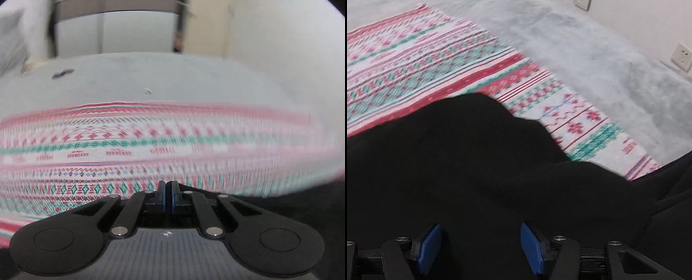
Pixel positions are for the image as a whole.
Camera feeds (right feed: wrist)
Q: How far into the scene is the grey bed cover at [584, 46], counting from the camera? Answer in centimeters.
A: Around 33.8cm
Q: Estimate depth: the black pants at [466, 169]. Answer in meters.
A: Around 0.189m
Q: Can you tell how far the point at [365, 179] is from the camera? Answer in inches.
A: Around 7.0in
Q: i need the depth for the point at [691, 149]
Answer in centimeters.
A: Around 23.4cm
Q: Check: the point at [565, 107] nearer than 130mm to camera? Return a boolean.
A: False
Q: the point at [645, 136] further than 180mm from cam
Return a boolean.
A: True
